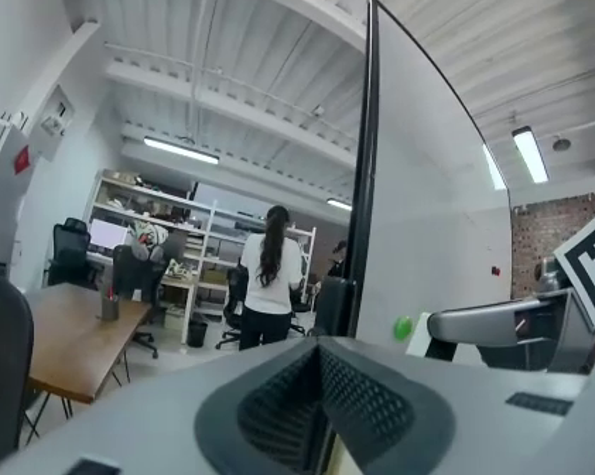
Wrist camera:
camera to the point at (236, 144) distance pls 3493 millimetres.
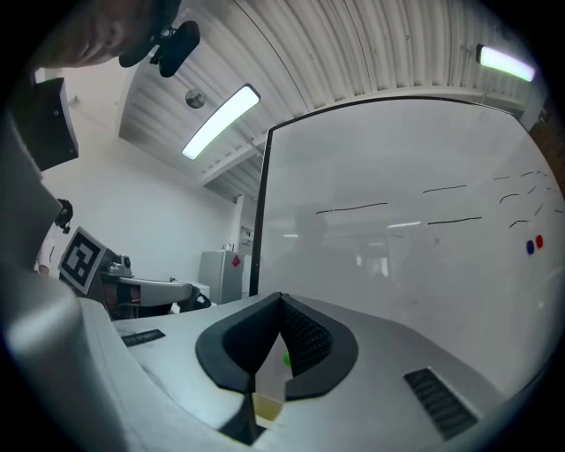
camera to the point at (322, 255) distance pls 212 millimetres.
